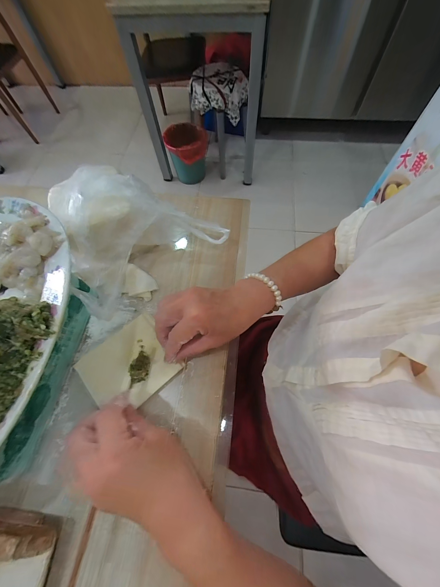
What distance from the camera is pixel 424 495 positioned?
0.144 m

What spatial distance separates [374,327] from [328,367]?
0.194ft

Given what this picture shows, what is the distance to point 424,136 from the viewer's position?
2.941 ft

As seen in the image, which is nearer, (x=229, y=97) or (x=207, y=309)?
(x=207, y=309)

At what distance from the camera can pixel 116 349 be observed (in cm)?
29.4

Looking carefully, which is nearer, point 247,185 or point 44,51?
point 247,185

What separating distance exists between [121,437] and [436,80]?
2.639m

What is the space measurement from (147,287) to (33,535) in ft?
0.882

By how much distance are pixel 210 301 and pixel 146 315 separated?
11.5cm

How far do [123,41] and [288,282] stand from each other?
50.21 inches

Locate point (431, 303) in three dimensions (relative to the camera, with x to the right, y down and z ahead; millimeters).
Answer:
(152, 7, 165)

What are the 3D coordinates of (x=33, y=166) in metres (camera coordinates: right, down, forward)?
(-1.373, -0.936, 1.692)

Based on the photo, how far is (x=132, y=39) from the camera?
2.951ft

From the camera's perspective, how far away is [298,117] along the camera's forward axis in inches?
61.83

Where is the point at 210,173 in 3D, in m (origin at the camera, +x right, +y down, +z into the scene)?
(-0.063, -0.759, 1.453)

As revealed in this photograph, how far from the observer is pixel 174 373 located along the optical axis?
0.283m

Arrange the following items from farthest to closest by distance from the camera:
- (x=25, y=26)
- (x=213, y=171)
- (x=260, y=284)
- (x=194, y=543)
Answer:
(x=25, y=26)
(x=213, y=171)
(x=260, y=284)
(x=194, y=543)

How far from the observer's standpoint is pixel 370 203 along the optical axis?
0.311 m

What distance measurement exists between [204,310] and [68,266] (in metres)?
0.147

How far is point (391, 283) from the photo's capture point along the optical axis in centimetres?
20.7

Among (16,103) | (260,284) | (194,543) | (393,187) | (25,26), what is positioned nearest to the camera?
(194,543)

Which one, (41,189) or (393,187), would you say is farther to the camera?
(41,189)

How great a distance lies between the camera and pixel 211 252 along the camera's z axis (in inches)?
14.37
